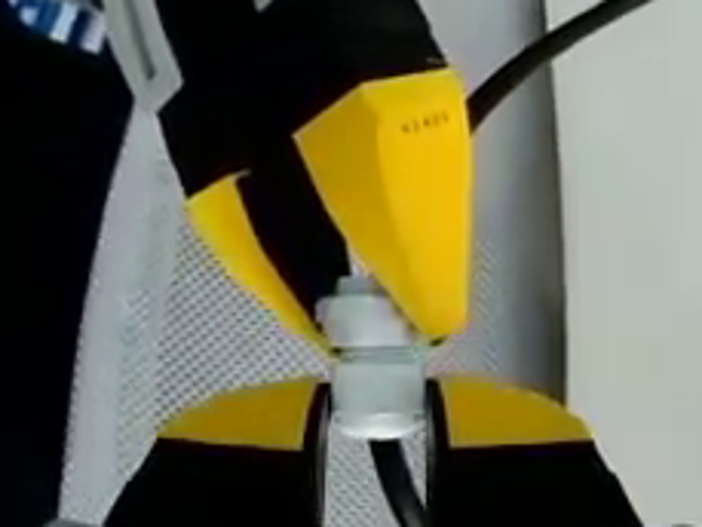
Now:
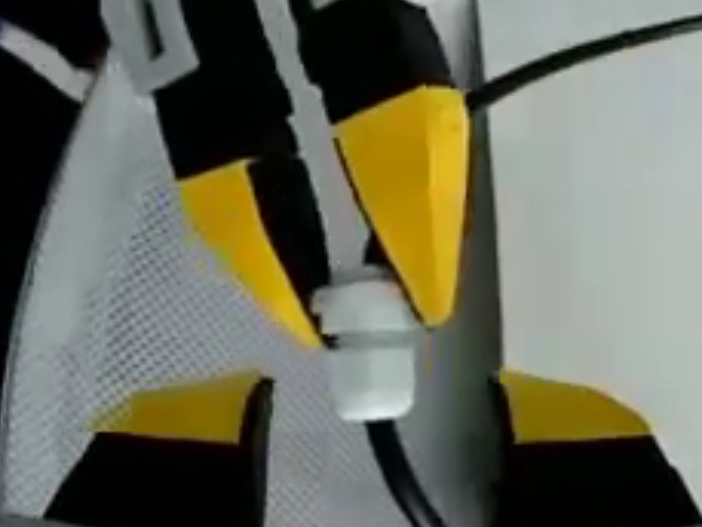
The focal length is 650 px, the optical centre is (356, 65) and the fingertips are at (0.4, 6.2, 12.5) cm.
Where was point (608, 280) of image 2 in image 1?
[682, 244]
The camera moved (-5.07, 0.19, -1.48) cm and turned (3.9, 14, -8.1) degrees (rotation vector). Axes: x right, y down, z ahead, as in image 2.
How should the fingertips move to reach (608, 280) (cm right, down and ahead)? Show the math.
Match in image 1: (682, 244)
Lens distortion: noticeable, but triangulation still works here
Without the rotation = (682, 244) rotated by (-3.9, -14, 8.1) degrees = (478, 307)
Shift in x = 478 − 608 = -130 px
Pixels from centre = 478 − 356 = 122 px
Depth = (focal length × move right − pixels from centre × move ahead) / shift = (650 × (-5.07) − 122 × (-1.48)) / (-130) = (-3295.5 − (-180.56)) / (-130) = -3114.94 / (-130) = 24.0 cm
Right of the camera ≈ 10.2 cm
Down from the camera ≈ 8.7 cm
Offset = (right, down, depth) − fingertips = (10.2, 8.7, 24.0) − (0.4, 6.2, 12.5) = (9.8, 2.5, 11.5) cm
Between the fingers? no
